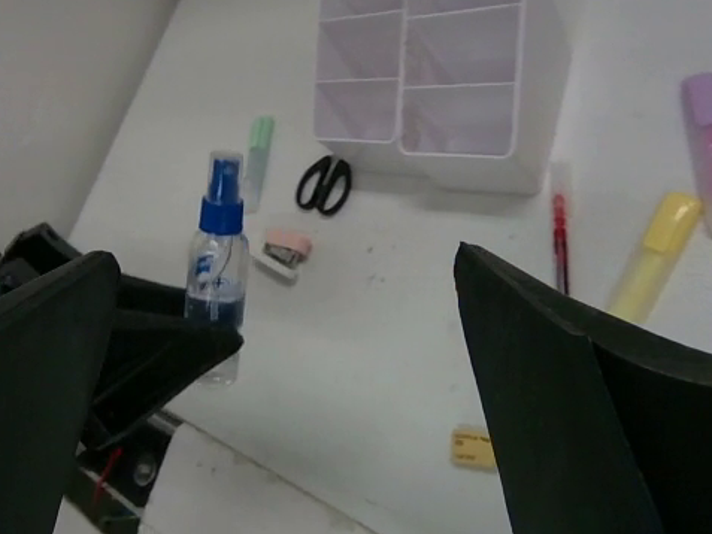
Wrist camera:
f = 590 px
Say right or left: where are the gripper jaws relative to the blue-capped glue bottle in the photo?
right
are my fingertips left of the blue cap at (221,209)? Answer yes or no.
no
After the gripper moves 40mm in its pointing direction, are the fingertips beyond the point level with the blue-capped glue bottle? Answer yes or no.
no
